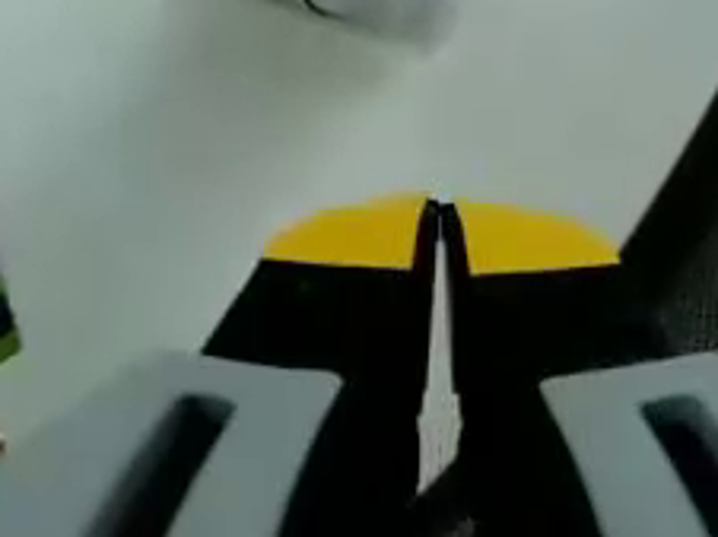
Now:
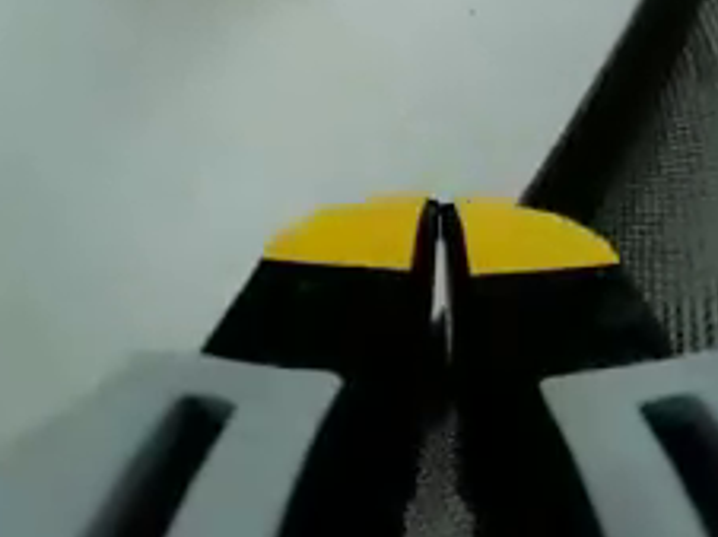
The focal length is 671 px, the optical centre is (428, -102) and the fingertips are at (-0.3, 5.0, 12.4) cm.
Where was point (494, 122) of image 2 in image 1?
[592, 181]
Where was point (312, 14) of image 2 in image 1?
[423, 83]
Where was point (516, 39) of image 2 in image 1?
[615, 105]
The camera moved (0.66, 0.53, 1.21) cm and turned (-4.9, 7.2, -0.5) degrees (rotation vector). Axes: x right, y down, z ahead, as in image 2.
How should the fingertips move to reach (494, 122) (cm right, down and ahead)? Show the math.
Match in image 1: (592, 181)
Lens distortion: too large to triangulate
Depth by eye ~ 18.4 cm
Right of the camera ~ 1.9 cm
Down from the camera ~ 6.4 cm
From the fingertips = (right, down, depth) - fingertips = (1.9, 6.4, 18.4) - (-0.3, 5.0, 12.4) = (2.2, 1.4, 6.0) cm
Between the fingers? no
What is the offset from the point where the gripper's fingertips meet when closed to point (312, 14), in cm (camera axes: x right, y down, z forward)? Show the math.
Match in image 1: (423, 83)
Lens distortion: small
With the camera's turn undone = (423, 83) rotated by (4.9, -7.2, 0.5) degrees = (338, 23)
Disparity in x = 338 - 312 = 26 px
Pixels from centre = 338 - 428 = -90 px
Depth = (focal length * move right - pixels from centre * move ahead) / disparity = (671 * 0.66 - (-90) * 1.21) / 26 = (442.86 - (-108.9)) / 26 = 551.76 / 26 = 21.2 cm
Right of the camera = (x - centre x) * depth / focal length = (312 - 428) * 21.2 / 671 = -3.7 cm
Down from the camera = (y - centre y) * depth / focal length = (14 - (-102)) * 21.2 / 671 = 3.7 cm
From the fingertips = (right, down, depth) - fingertips = (-3.7, 3.7, 21.2) - (-0.3, 5.0, 12.4) = (-3.4, -1.3, 8.8) cm
Between the fingers? no
